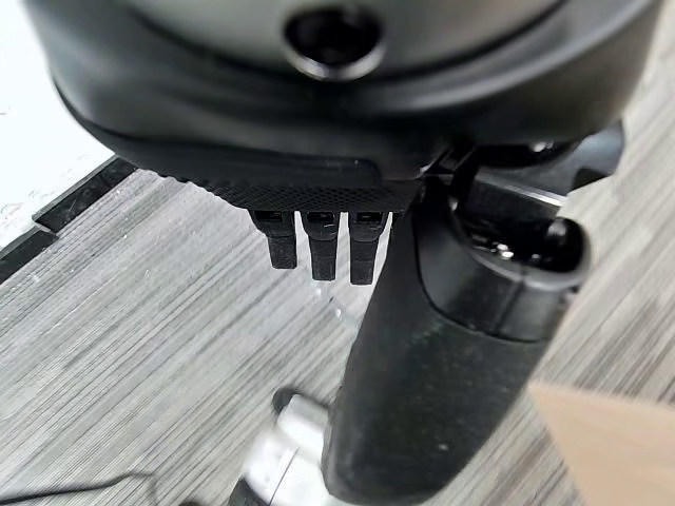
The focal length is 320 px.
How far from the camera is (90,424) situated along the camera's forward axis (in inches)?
19.71

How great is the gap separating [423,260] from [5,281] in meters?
0.725

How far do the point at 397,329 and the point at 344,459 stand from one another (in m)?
0.048

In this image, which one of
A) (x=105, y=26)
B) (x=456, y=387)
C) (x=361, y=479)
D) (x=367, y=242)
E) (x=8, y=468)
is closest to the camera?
(x=105, y=26)

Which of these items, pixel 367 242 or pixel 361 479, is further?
pixel 367 242

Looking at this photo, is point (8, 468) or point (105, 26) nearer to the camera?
point (105, 26)

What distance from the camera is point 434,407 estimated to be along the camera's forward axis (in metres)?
0.068

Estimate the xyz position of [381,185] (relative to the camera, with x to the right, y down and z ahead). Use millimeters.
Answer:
(6, -16, 64)

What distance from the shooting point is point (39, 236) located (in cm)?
50.7

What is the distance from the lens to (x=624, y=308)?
629 millimetres

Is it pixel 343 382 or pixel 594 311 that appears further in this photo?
pixel 594 311

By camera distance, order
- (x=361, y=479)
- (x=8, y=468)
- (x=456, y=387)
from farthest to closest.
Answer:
(x=8, y=468) → (x=361, y=479) → (x=456, y=387)

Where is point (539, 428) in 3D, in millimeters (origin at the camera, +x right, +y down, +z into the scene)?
(336, 295, 576)

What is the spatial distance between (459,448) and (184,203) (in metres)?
0.606

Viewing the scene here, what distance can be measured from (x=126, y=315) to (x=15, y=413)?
0.217m

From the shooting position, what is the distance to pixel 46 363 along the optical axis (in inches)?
19.78

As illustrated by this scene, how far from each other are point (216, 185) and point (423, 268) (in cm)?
5.1

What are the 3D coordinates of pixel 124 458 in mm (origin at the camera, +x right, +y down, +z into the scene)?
(-358, 304, 500)

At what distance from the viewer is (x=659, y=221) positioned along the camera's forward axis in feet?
2.204

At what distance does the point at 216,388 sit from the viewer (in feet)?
1.744

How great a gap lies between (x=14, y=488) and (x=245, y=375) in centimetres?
38.3

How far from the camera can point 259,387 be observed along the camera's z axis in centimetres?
54.0

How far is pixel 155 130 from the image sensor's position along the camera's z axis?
2.04 inches
